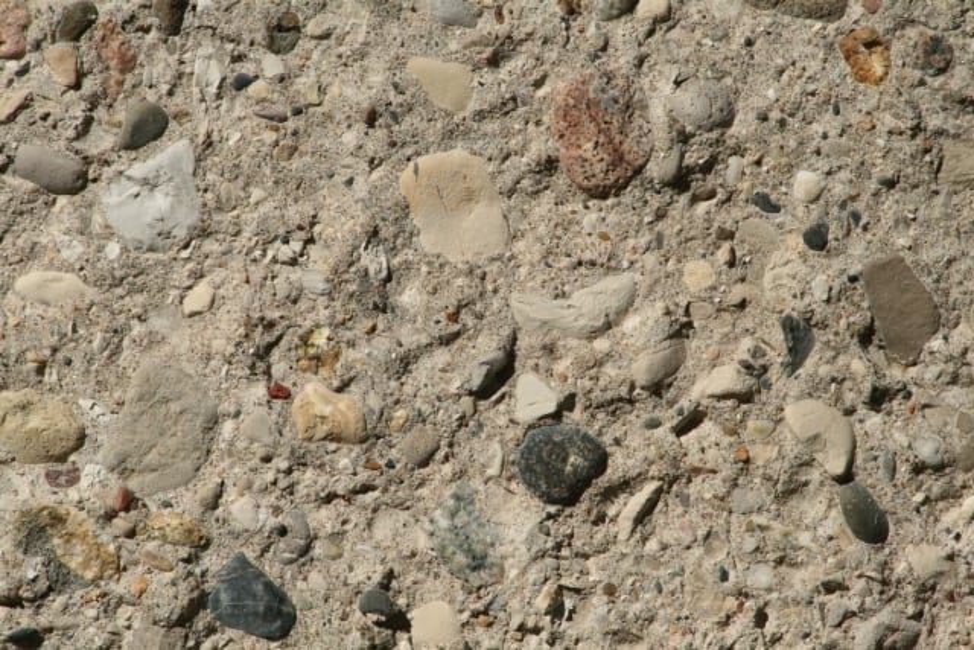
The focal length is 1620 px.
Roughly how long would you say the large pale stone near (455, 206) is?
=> Measured along its longest side, the large pale stone near (455, 206) is about 2.9 centimetres.
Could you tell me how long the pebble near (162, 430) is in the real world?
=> The length of the pebble near (162, 430) is about 3.1 centimetres.
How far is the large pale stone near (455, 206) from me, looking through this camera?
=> In this image, the depth of the large pale stone near (455, 206) is roughly 38.9 centimetres.
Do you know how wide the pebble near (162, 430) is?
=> The pebble near (162, 430) is roughly 2.2 centimetres across.
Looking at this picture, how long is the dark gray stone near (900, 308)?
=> The object referred to as the dark gray stone near (900, 308) is roughly 2.5 centimetres long.
